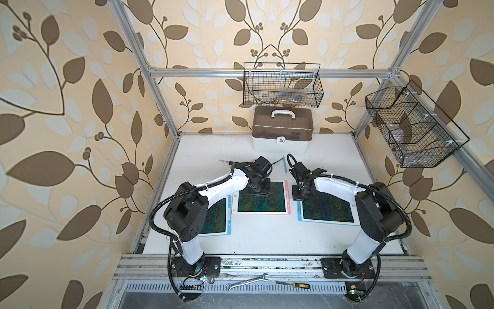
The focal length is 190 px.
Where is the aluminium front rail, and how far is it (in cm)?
(389, 267), 77.4 cm
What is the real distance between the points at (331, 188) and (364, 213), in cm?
13.2
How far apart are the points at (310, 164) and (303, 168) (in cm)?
33.0
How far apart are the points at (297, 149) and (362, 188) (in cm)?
57.7
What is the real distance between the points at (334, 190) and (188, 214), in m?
0.434
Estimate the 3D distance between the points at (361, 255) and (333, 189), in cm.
22.6
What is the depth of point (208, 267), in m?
0.751
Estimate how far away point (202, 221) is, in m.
0.487
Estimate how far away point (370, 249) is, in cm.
55.7
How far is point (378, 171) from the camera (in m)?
1.065
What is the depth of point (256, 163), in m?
0.714
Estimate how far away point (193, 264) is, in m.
0.636
